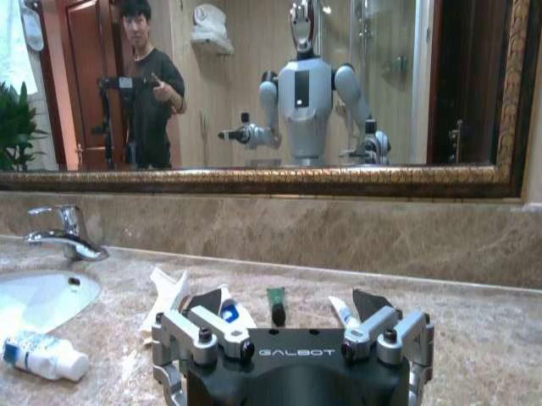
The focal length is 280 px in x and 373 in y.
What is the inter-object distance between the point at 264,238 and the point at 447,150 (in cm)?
119.3

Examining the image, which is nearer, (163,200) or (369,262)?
(369,262)

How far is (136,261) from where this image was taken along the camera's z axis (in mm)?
740

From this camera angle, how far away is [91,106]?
2253mm

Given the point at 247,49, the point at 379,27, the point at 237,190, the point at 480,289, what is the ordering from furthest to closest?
the point at 247,49 > the point at 379,27 > the point at 237,190 > the point at 480,289

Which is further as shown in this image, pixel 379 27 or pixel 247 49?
pixel 247 49

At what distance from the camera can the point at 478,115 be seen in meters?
1.19

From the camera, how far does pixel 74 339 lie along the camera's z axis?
46.8cm

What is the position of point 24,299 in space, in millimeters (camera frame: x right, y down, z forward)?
(-546, 149, 600)

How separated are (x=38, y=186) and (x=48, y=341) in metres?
0.69

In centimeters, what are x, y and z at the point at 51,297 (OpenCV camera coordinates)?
(-49.2, 14.6, 60.6)

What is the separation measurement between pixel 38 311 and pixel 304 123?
3.758 feet

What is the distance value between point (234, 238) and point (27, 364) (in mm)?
415

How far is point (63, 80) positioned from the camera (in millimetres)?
2250

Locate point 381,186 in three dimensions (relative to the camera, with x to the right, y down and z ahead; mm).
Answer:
(223, -35, 563)

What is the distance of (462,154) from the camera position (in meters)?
1.32

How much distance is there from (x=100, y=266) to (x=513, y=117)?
0.94 meters

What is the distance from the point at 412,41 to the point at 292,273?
8.070 feet

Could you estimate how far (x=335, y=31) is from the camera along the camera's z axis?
8.589 feet

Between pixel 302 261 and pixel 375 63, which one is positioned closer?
pixel 302 261

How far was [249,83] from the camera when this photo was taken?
9.758 ft

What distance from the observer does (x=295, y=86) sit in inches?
53.59

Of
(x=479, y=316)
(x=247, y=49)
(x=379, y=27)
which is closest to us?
(x=479, y=316)
